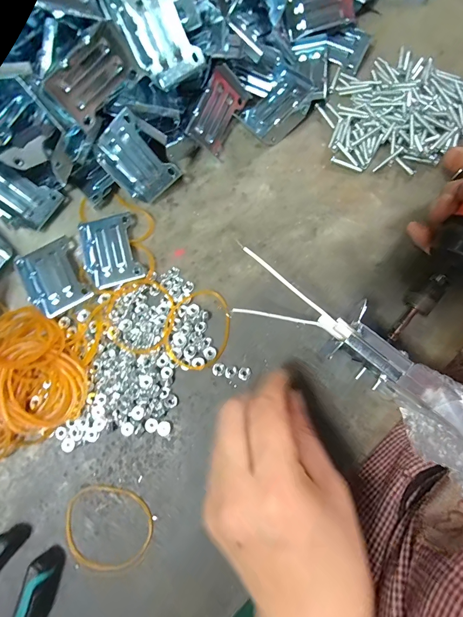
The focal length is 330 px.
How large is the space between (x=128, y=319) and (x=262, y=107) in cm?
21.1

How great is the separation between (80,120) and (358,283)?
0.23 metres

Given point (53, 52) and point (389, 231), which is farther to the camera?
point (389, 231)

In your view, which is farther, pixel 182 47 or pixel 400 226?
pixel 400 226

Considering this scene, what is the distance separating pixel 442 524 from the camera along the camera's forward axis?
0.22 metres

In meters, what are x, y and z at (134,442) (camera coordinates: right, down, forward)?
(-0.068, 0.094, 0.229)

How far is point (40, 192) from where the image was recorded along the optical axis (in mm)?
259

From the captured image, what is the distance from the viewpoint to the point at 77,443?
0.23 metres

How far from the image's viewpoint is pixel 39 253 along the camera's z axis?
25.6cm

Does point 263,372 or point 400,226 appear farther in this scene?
point 400,226

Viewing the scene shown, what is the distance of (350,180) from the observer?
0.885ft

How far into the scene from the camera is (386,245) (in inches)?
10.20

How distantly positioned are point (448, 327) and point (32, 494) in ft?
1.04

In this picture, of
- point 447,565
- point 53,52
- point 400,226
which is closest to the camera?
point 447,565

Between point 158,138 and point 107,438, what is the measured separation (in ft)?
0.71

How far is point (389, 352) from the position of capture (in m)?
0.18

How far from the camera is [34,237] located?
0.27 m

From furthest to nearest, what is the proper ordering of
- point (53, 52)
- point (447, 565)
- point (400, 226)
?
point (400, 226)
point (53, 52)
point (447, 565)

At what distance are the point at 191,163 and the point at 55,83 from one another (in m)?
0.11

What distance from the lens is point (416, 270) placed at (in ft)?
0.82

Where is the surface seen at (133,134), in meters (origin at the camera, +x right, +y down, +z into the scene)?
(-0.072, -0.128, 0.240)

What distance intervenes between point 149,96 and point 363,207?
184mm

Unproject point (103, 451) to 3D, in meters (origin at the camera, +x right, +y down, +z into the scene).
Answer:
(-0.090, 0.100, 0.230)
